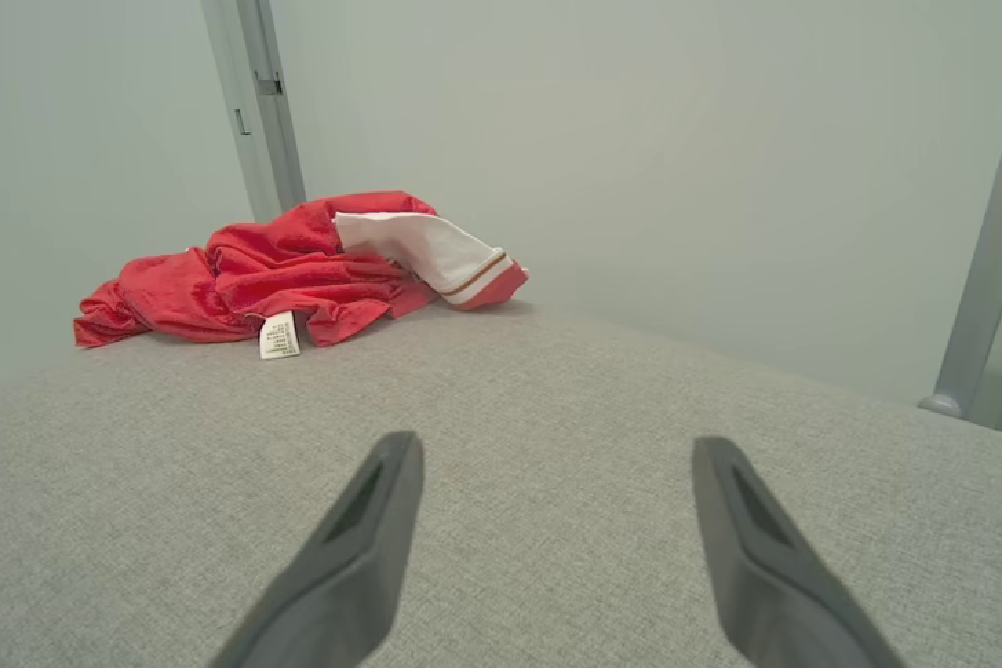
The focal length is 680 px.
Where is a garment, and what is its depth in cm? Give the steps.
Location: (357, 256)
Edge pixels: (74, 334), (470, 235)
Apparent size = √((470 − 74)² + (334 − 235)²) = 408 px
True size ≈ 32.2 cm
Distance from the camera = focal length × true size ÷ apparent size = 680 × 32.2 ÷ 408 = 53.7 cm
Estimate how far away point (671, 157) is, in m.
0.725
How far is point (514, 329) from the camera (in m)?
0.502
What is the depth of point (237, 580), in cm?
28.5
